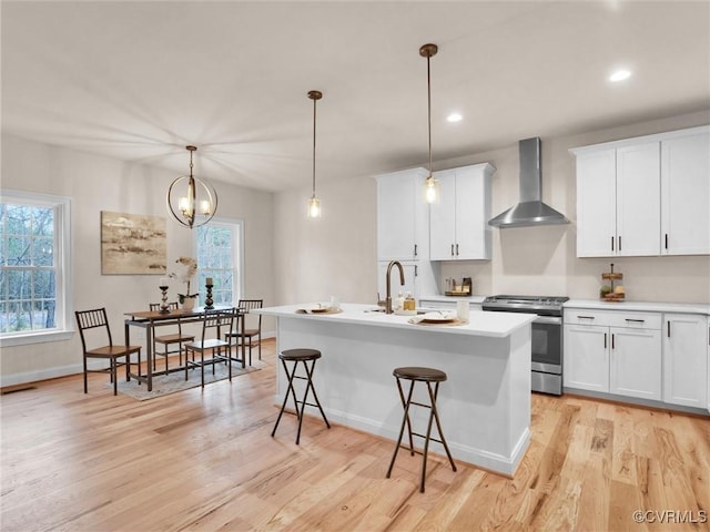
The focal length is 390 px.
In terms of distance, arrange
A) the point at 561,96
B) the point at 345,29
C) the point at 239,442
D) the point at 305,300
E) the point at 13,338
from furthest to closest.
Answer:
the point at 305,300, the point at 13,338, the point at 561,96, the point at 239,442, the point at 345,29

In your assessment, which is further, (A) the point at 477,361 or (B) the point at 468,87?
(B) the point at 468,87

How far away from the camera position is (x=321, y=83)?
320 centimetres

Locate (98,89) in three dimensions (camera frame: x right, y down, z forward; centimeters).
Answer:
(-213, -146, 326)

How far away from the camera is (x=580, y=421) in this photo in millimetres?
3305

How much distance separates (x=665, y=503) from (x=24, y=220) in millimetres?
6376

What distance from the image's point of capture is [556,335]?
3.91 meters

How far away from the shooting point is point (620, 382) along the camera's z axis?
3686 mm

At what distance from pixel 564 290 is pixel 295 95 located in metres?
3.55

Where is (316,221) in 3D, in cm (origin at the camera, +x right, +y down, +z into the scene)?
(-67, -79, 687)

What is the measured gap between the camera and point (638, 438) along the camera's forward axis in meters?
2.98

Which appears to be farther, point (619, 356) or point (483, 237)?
point (483, 237)

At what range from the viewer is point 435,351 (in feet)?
8.99

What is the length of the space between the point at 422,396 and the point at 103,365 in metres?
4.49

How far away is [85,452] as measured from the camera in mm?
2785

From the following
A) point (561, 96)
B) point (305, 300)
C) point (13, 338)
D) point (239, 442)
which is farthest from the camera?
point (305, 300)

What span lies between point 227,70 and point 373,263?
3705mm

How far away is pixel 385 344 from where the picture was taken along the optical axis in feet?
9.77

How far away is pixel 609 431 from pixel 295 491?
97.9 inches

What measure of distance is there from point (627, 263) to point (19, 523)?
5226 millimetres

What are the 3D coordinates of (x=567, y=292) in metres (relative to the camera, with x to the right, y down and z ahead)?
(2.41, 0.30, 4.46)

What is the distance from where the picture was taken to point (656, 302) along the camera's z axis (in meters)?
3.98

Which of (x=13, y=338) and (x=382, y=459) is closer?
(x=382, y=459)
